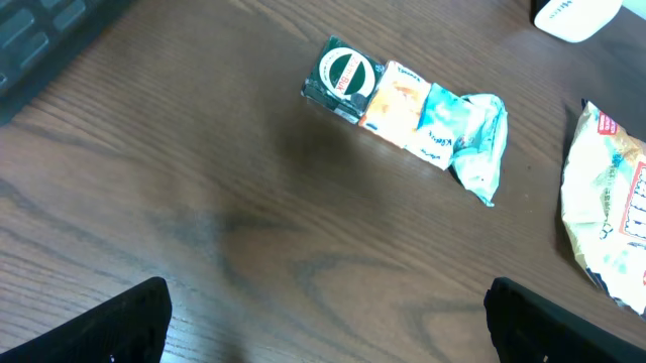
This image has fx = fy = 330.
**Question:** Report the depth value at the surface at (202, 17). Answer in inches. Format: JSON
**Answer:** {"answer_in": 12.1}

**Question:** nearer the camera? the surface at (455, 232) or the surface at (9, 140)
Format: JSON
**Answer:** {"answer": "surface at (9, 140)"}

**Question:** Depth of the surface at (177, 96) from the viewer, in inches? Format: JSON
**Answer:** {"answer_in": 11.1}

**Question:** Give me the direct distance from the surface at (297, 220) to the surface at (202, 17). Answer in inches. Format: JSON
**Answer:** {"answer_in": 8.3}

